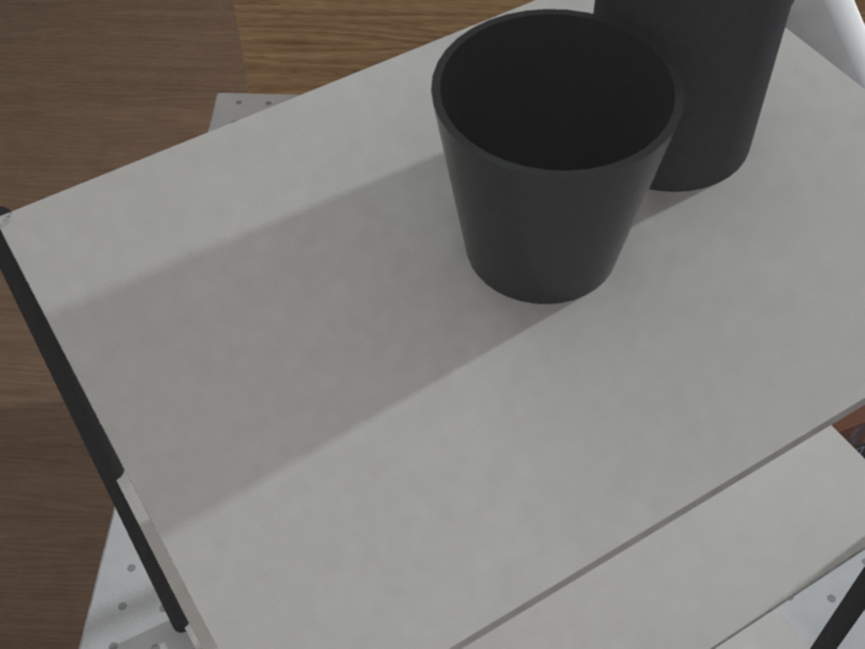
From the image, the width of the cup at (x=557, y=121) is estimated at 0.079 meters.
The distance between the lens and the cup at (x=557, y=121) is 0.436 meters.
